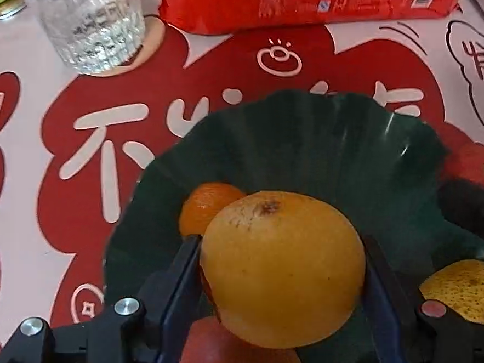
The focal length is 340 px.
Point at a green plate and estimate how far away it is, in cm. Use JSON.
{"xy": [370, 160], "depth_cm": 20.2}
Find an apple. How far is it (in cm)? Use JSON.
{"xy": [476, 163], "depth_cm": 12.9}
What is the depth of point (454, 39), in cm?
28.8
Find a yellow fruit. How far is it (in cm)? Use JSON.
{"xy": [282, 257], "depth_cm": 8.7}
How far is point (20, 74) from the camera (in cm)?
21.7
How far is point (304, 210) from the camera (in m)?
0.10
